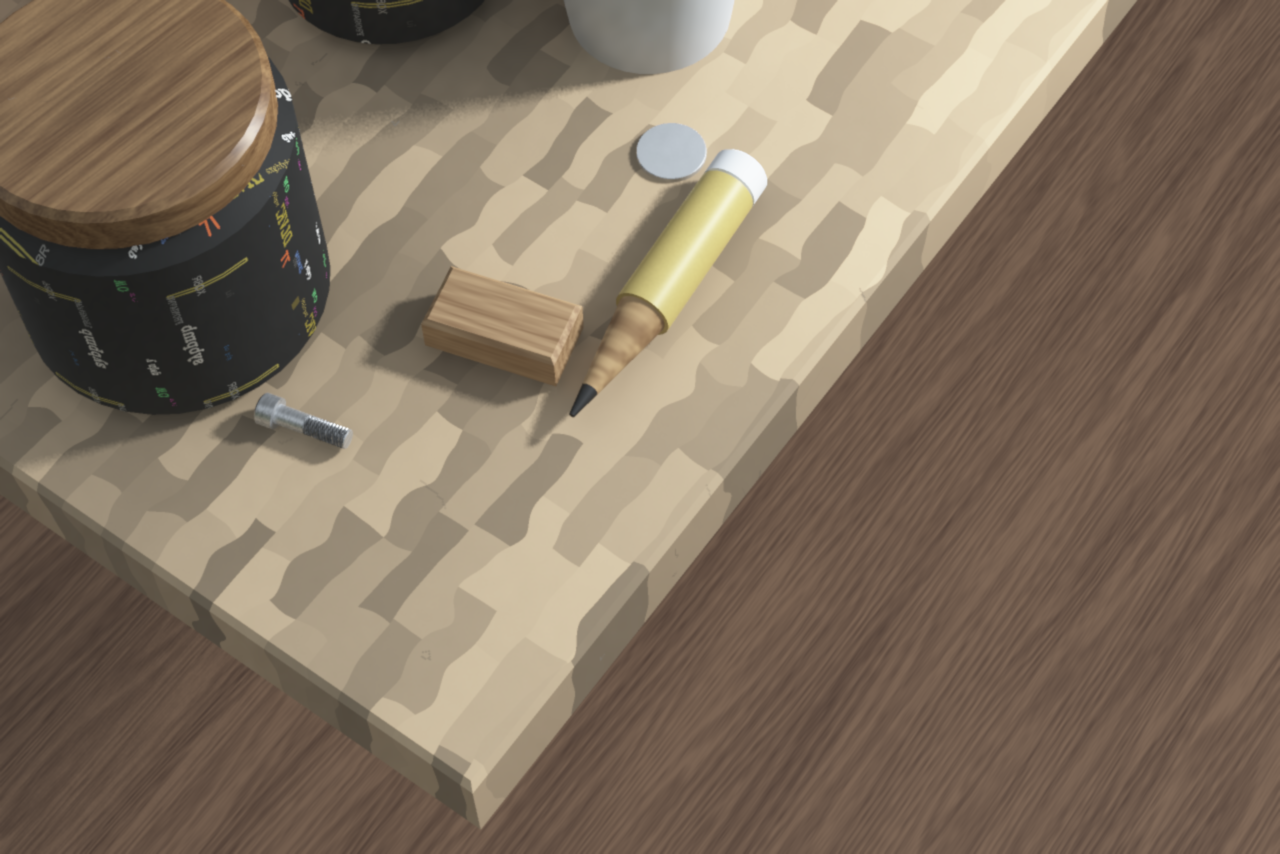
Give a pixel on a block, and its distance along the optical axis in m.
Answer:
[503,325], 0.636 m

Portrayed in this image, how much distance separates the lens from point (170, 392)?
62.3 cm

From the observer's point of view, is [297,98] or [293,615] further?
[297,98]

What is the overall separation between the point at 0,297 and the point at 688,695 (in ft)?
2.457

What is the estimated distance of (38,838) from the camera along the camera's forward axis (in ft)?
4.305

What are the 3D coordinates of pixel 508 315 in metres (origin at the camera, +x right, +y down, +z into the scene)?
(-0.037, -0.031, 0.638)

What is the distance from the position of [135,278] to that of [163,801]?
80.4 cm

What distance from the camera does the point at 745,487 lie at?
0.650 m

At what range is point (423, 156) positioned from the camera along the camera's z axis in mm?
685

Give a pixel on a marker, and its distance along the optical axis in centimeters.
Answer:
(675,265), 64.2 centimeters

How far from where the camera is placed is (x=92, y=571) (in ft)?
4.595

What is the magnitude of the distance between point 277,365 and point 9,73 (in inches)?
4.30

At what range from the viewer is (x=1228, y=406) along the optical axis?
1446mm

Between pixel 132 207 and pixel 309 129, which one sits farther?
pixel 309 129

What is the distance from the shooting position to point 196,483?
0.628 metres

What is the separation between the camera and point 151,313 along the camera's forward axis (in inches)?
23.21

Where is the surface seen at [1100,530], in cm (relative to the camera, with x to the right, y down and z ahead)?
(28.6, 6.4, 140.2)

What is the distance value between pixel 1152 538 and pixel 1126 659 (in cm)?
8.6

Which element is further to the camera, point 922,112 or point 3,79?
point 922,112
